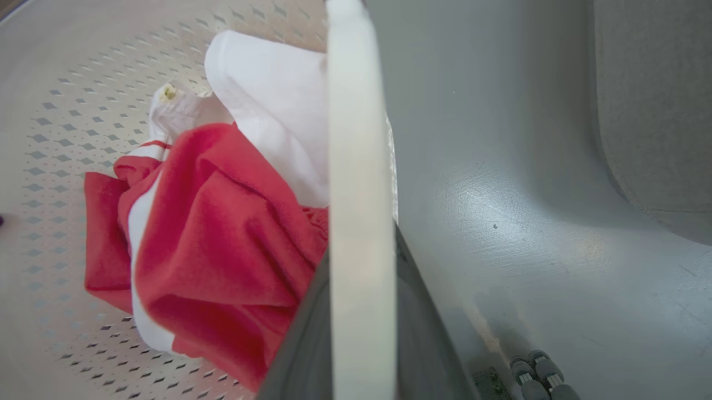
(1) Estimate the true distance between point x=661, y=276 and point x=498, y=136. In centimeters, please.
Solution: My estimate is 21.2 centimeters.
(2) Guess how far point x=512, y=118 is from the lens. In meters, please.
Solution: The depth is 0.308 meters.
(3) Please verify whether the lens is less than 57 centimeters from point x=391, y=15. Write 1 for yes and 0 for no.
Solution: 1
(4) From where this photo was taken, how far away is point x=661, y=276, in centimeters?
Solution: 25.4 centimeters.
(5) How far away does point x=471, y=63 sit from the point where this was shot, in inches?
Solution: Somewhere near 12.8 inches.
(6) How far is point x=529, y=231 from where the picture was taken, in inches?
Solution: 11.5 inches, roughly.
